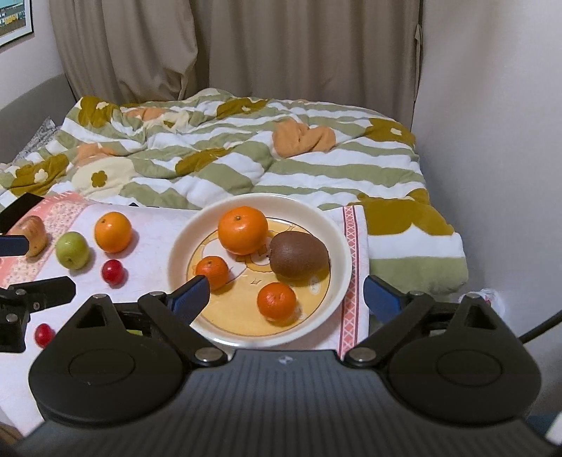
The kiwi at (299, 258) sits twenty-six centimetres from the camera.
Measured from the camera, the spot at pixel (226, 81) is one hundred twenty-eight centimetres away.
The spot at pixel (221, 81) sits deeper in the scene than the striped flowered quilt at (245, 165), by fifty-five centimetres.
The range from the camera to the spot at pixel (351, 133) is ninety centimetres.
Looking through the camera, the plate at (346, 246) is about twenty-eight centimetres away.
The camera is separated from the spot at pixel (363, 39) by one hundred four centimetres.
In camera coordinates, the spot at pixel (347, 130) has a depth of ninety centimetres.
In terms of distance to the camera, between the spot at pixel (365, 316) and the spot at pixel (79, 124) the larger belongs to the spot at pixel (79, 124).
